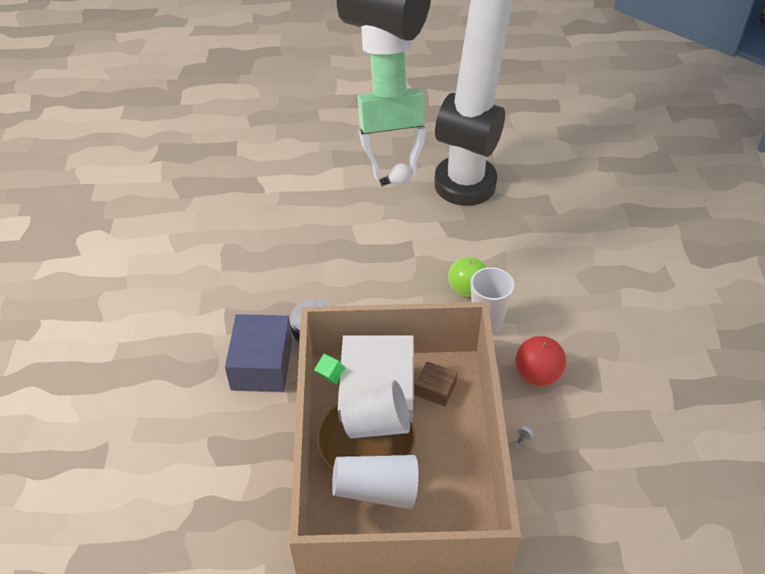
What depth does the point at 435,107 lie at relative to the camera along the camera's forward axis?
6.228ft

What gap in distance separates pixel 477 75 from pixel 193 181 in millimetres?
626

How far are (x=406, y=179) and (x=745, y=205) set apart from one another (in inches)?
29.98

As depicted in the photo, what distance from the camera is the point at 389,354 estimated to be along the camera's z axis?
52.11 inches

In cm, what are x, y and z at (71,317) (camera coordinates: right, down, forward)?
(-55.3, 5.4, 150.4)

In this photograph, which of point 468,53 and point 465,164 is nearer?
point 468,53

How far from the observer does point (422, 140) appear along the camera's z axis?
1.310 m

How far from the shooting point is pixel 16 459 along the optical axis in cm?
131.6

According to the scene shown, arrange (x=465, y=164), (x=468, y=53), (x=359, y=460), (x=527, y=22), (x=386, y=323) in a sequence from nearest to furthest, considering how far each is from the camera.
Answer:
(x=359, y=460) → (x=386, y=323) → (x=468, y=53) → (x=465, y=164) → (x=527, y=22)

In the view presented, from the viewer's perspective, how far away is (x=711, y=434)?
52.44 inches

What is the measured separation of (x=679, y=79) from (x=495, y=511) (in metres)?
1.198

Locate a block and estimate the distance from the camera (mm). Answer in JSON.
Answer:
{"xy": [435, 383], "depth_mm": 1360}

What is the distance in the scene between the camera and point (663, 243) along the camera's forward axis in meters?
1.610

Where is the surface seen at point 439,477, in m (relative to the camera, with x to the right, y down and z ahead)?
(0.087, 0.289, 1.284)

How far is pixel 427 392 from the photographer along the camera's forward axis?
1.361 m

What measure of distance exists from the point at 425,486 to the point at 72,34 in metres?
1.505

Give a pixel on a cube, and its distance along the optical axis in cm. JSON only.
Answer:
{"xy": [329, 368], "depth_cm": 128.6}

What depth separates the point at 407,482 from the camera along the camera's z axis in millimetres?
1165

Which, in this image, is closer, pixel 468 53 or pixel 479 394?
pixel 479 394
